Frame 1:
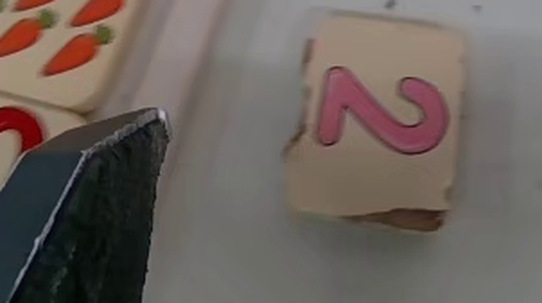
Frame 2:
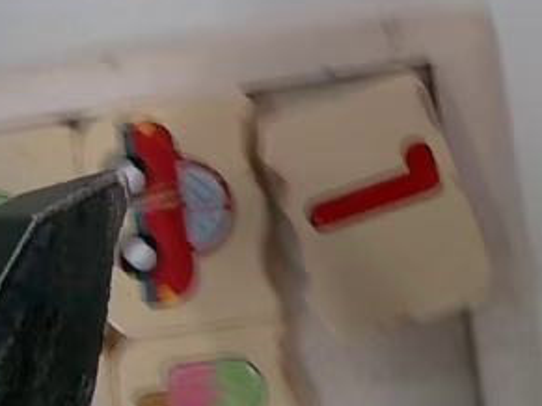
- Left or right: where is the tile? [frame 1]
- Right.
